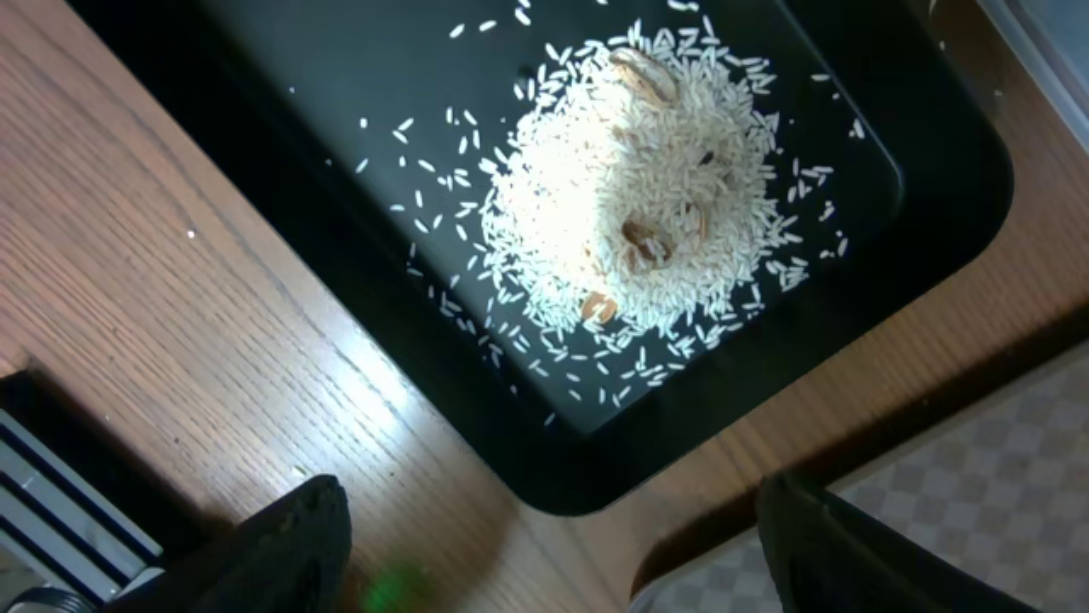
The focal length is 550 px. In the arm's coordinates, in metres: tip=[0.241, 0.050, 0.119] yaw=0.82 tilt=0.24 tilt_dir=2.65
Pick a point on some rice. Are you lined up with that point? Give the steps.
Rice: at (638, 188)
Where the gripper would land: (567, 321)
Error right in the image ≈ 0.025 m
Error up in the image ≈ 0.052 m
Image right, in the arm's axes = (cos(yaw), sin(yaw)) = (cos(0.82), sin(0.82)) = (0.682, 0.731)
Image up, in the arm's axes = (-sin(yaw), cos(yaw)) = (-0.731, 0.682)
Move = error right × image right + error up × image up = 0.025 × (0.682, 0.731) + 0.052 × (-0.731, 0.682) = (-0.021, 0.054) m
New position = tip + move = (0.241, 0.050) + (-0.021, 0.054) = (0.220, 0.104) m
Length of the move = √((-0.021)² + 0.054²) = 0.058 m
Lined up (within 0.02 m)? 0.058 ≥ 0.02, so no
